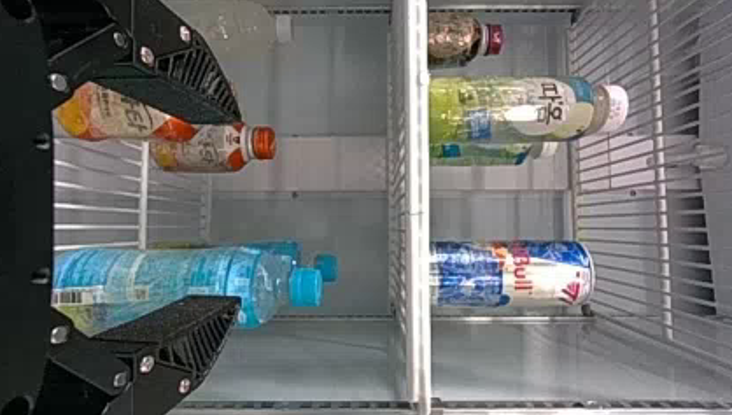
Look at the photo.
The green bottle at x=485, y=104 is how far from the spot at x=638, y=16 (cm)? Just the number.

34.9

Looking at this photo, what's the depth of the spot at x=333, y=296 (cm)? Just the number.

57.9

Give me the depth of the green bottle at x=485, y=104. In cm, please. Just the number.

30.1

